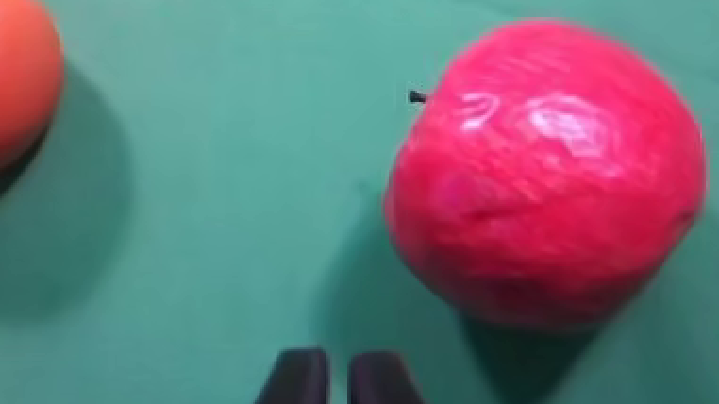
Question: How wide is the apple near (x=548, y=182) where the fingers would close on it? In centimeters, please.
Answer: 7 centimeters, roughly.

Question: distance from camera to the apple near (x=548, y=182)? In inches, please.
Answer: It's about 8 inches away.

